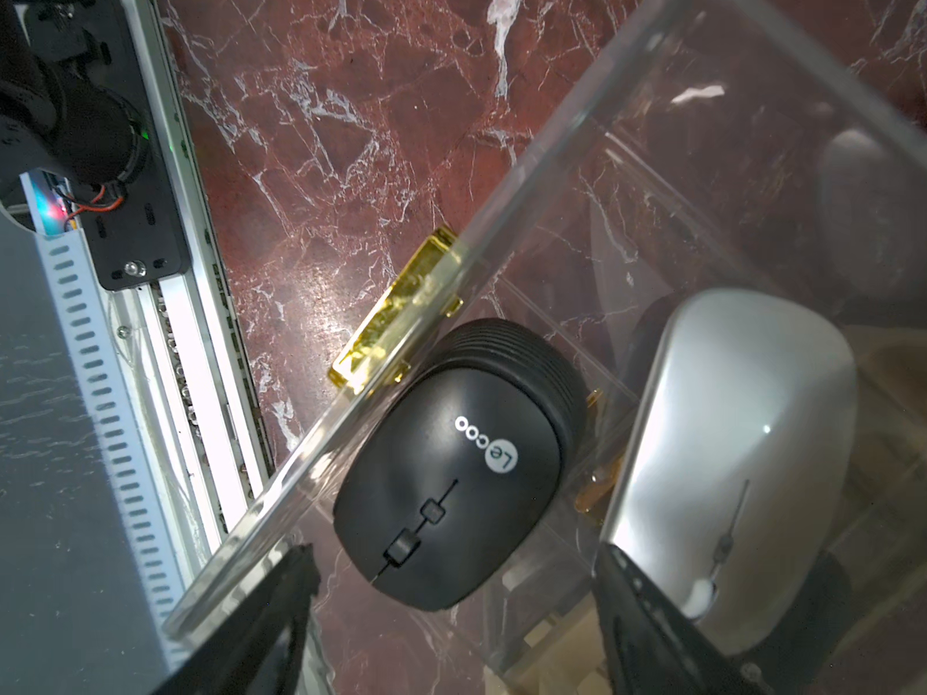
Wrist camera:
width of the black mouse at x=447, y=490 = 2.2 inches
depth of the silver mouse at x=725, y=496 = 4.4 inches
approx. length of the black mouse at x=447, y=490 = 3.8 inches
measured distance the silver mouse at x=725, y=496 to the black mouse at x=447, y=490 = 3.2 inches
